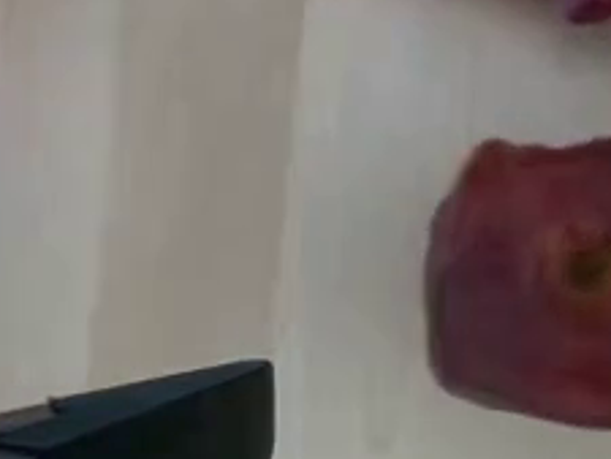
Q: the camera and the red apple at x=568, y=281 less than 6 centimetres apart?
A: no
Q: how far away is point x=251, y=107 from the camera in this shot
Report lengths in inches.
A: I'd say 9.2 inches.
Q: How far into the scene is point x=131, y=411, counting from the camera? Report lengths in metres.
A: It's about 0.077 metres away.
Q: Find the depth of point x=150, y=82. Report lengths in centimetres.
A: It's roughly 24.0 centimetres from the lens.
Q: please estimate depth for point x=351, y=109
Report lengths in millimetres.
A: It's about 228 millimetres away.
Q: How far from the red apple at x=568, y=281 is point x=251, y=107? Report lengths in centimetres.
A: Close to 11.1 centimetres.
